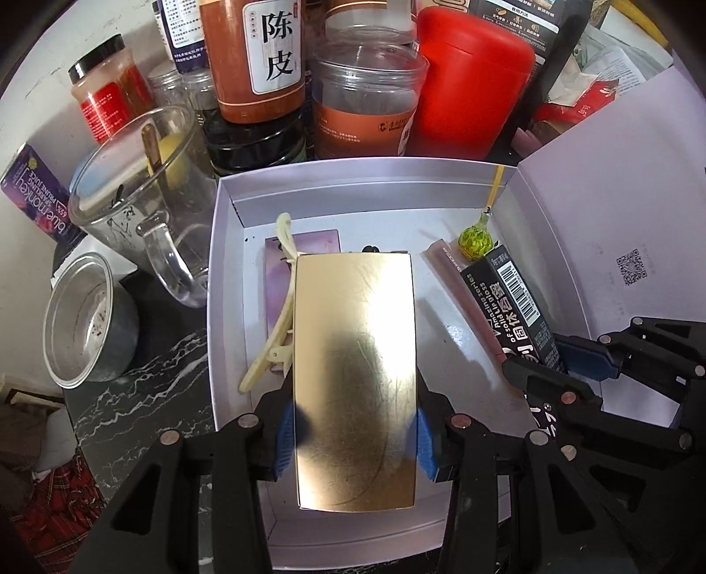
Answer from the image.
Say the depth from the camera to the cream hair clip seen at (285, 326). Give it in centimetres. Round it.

About 13 cm

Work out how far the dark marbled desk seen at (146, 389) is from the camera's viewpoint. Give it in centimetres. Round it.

About 15 cm

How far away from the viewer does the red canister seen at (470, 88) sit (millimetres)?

About 141 mm

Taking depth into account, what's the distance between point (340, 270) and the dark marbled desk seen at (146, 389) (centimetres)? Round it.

About 17 cm

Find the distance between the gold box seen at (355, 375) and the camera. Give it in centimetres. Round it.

About 9 cm

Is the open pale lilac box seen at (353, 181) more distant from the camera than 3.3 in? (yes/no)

Yes

